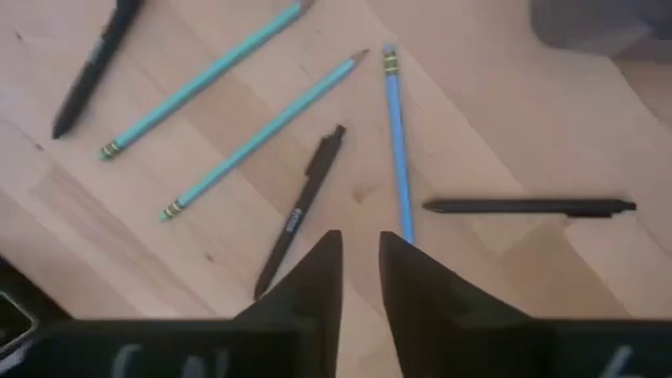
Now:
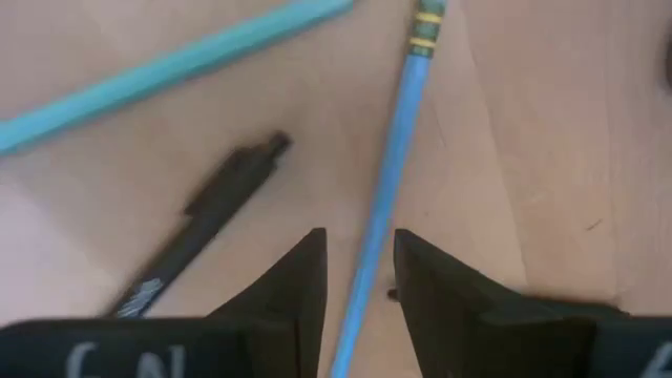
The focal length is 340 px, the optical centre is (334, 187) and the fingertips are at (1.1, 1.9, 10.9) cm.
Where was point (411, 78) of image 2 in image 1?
[391, 86]
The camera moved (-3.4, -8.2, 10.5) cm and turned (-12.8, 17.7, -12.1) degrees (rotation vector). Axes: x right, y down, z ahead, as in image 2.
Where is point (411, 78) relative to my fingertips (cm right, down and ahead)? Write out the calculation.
In image 1: (391, 86)
Lens distortion: small
Without the rotation = (391, 86) rotated by (12.8, -17.7, 12.1) degrees = (316, 3)
Disparity in x = 316 - 411 = -95 px
Pixels from centre = 316 - 334 = -18 px
Depth = (focal length * move right - pixels from centre * move ahead) / disparity = (340 * (-3.4) - (-18) * 10.5) / (-95) = (-1156 - (-189)) / (-95) = -967 / (-95) = 10.2 cm
Right of the camera = (x - centre x) * depth / focal length = (411 - 334) * 10.2 / 340 = 2.3 cm
Down from the camera = (y - centre y) * depth / focal length = (78 - 187) * 10.2 / 340 = -3.3 cm
Offset = (right, down, depth) - fingertips = (2.3, -3.3, 10.2) - (1.1, 1.9, 10.9) = (1.2, -5.2, -0.7) cm
If I closed now, would that point be between the fingertips? no
